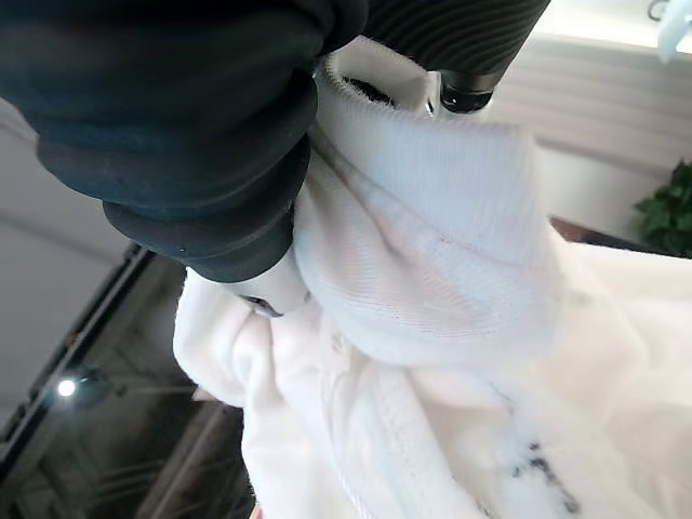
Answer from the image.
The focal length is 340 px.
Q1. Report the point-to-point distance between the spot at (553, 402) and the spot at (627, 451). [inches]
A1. 1.9 inches

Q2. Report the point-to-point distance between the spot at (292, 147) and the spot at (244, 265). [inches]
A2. 1.0 inches

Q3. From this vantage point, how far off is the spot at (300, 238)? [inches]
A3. 2.9 inches

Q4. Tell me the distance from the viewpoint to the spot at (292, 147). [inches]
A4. 2.6 inches

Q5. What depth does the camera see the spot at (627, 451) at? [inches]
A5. 4.3 inches

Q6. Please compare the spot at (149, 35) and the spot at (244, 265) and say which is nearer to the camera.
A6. the spot at (149, 35)

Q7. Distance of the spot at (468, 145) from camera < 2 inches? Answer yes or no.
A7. no

